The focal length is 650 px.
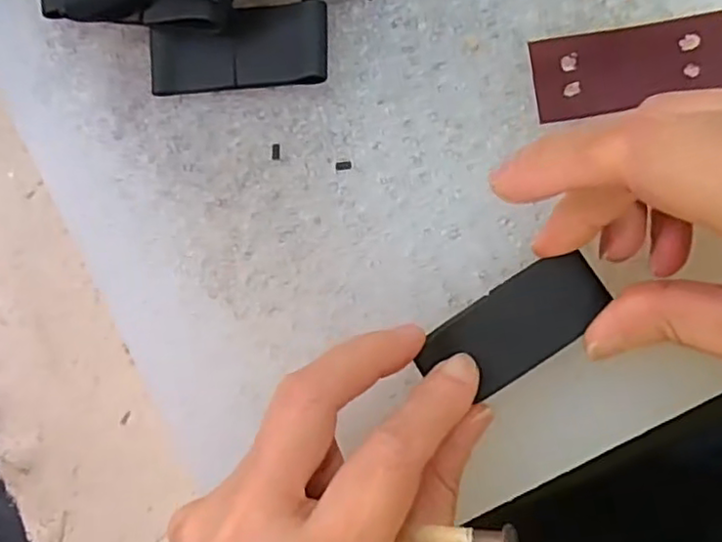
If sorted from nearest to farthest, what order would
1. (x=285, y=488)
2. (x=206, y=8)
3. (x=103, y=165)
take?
(x=285, y=488), (x=206, y=8), (x=103, y=165)

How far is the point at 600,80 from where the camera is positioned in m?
0.207

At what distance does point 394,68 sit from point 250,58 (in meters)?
0.048

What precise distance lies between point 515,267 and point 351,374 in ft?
0.220

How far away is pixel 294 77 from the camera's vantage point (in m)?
0.216

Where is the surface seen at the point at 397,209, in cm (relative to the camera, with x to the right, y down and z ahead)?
(1.2, -2.1, 21.7)

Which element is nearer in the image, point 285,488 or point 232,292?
point 285,488

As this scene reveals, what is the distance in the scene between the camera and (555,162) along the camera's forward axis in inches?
5.97

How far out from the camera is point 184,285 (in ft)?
0.742

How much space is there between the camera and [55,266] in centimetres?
25.5

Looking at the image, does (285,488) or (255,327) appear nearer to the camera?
(285,488)

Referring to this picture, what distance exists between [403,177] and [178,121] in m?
0.082

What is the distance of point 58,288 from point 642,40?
0.227m

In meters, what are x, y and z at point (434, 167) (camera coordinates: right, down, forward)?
(0.024, -0.034, 0.216)

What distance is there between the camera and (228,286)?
224mm

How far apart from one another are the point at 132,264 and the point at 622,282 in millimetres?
165

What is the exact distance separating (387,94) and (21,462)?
19.7 centimetres

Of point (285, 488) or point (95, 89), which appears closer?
point (285, 488)

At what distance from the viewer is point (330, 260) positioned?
21.9 centimetres

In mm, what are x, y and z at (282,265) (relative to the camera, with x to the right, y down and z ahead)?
(-26, -2, 222)

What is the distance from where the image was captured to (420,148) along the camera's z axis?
21.7cm

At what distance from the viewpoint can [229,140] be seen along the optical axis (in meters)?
0.227

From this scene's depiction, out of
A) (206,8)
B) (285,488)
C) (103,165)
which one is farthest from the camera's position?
(103,165)
